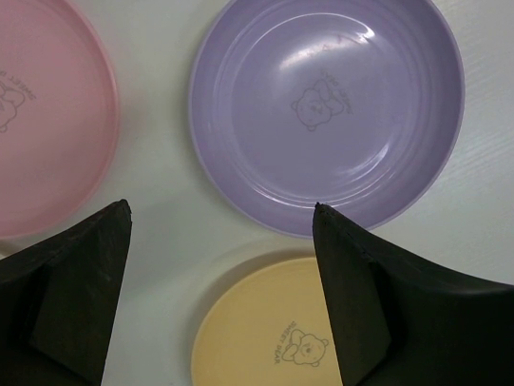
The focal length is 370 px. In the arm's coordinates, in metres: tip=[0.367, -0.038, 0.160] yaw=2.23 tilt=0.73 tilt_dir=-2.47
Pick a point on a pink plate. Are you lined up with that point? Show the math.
Pink plate: at (9, 99)
Where the gripper would land if it went straight down: (232, 163)
Offset right in the image ≈ -0.167 m
Offset up in the image ≈ 0.050 m
Image right, in the arm's axes = (cos(yaw), sin(yaw)) = (cos(2.23), sin(2.23)) = (-0.612, 0.790)
Image up, in the arm's axes = (-sin(yaw), cos(yaw)) = (-0.790, -0.612)
Move = offset right × image right + offset up × image up = -0.167 × (-0.612, 0.790) + 0.050 × (-0.790, -0.612) = (0.063, -0.163) m
Goal = tip + move = (0.367, -0.038) + (0.063, -0.163) = (0.430, -0.201) m
Distance to move = √(0.063² + (-0.163)²) = 0.175 m
Lined up (within 0.02 m)? 0.175 ≥ 0.02, so no
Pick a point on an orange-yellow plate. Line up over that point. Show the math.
Orange-yellow plate: at (267, 337)
Where the gripper would land if it went straight down: (232, 163)
Offset right in the image ≈ 0.030 m
Offset up in the image ≈ -0.157 m
Image right, in the arm's axes = (cos(yaw), sin(yaw)) = (cos(2.23), sin(2.23)) = (-0.612, 0.790)
Image up, in the arm's axes = (-sin(yaw), cos(yaw)) = (-0.790, -0.612)
Move = offset right × image right + offset up × image up = 0.030 × (-0.612, 0.790) + (-0.157) × (-0.790, -0.612) = (0.106, 0.120) m
Goal = tip + move = (0.367, -0.038) + (0.106, 0.120) = (0.473, 0.082) m
Distance to move = √(0.106² + 0.120²) = 0.160 m
Lined up to begin with (within 0.02 m)? 0.160 ≥ 0.02, so no
